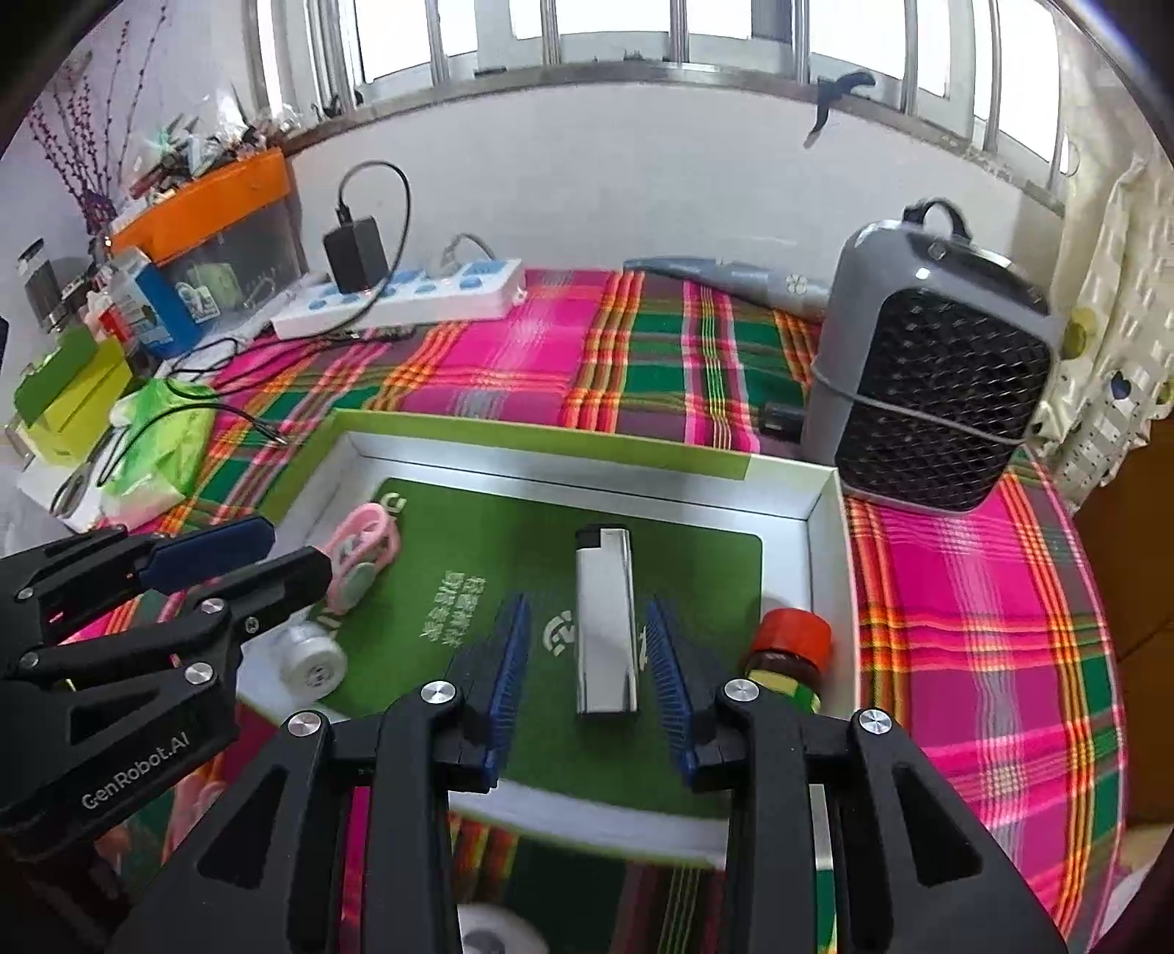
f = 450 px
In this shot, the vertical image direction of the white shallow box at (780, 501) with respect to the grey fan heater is down.
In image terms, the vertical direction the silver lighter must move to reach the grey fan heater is up.
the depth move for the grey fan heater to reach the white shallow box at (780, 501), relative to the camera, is farther
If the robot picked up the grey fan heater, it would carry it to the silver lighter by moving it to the left in the frame.
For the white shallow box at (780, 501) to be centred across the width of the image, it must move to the left.
